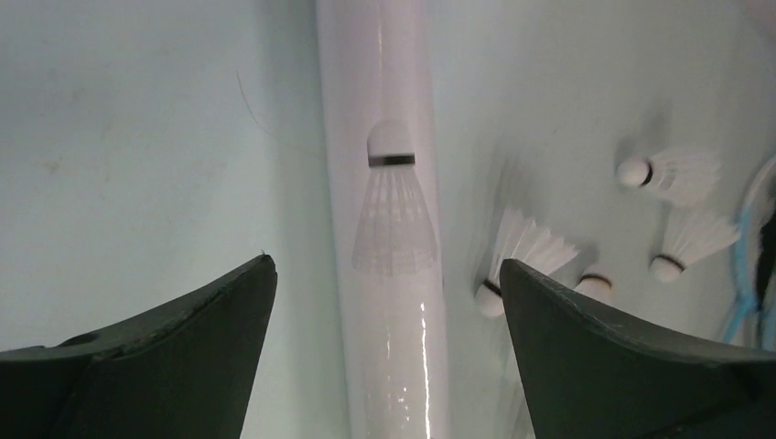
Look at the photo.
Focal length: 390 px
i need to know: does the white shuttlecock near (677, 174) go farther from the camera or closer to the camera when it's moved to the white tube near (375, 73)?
closer
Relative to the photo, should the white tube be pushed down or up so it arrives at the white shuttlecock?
down
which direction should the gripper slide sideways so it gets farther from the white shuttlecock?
left
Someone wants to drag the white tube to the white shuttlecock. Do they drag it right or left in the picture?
right
